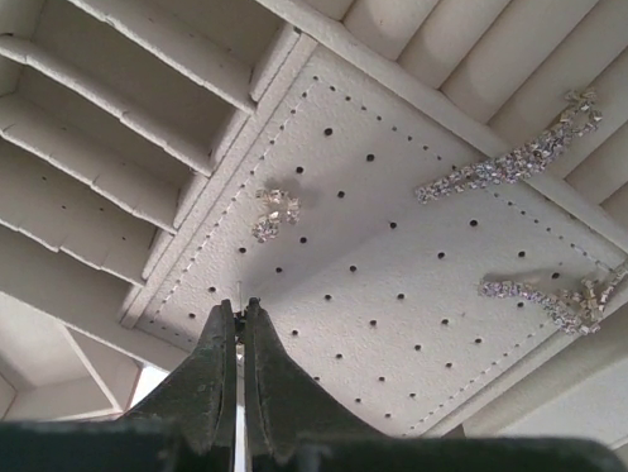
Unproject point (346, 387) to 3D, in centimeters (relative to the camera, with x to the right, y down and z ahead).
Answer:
(1.0, 4.8, 17.4)

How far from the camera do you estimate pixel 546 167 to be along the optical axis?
0.14 meters

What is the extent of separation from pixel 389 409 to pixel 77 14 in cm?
15.0

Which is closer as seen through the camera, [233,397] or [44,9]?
[233,397]

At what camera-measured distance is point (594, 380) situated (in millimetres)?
157

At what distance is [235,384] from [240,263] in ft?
0.20

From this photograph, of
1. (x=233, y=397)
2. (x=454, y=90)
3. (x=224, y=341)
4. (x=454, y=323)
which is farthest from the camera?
(x=454, y=323)

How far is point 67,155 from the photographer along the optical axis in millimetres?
133

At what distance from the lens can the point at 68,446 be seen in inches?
1.19

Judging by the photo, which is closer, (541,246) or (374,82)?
(374,82)

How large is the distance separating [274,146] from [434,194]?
1.59 inches

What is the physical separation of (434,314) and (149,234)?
3.47 inches

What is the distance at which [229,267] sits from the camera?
149 mm

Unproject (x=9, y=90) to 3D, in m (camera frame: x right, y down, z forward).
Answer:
(-0.086, -0.041, 0.145)

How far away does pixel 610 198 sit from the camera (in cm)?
14.7

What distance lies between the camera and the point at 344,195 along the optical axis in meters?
0.14

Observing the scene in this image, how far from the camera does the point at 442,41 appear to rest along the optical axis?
0.408ft

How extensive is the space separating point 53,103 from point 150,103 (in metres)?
0.03

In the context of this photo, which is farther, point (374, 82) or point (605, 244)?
point (605, 244)

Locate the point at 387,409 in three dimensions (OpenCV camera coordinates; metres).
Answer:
(0.023, 0.056, 0.179)

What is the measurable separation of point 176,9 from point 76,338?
0.15 meters

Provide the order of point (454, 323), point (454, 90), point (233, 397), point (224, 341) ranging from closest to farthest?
point (233, 397) < point (224, 341) < point (454, 90) < point (454, 323)

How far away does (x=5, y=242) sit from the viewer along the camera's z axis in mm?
146
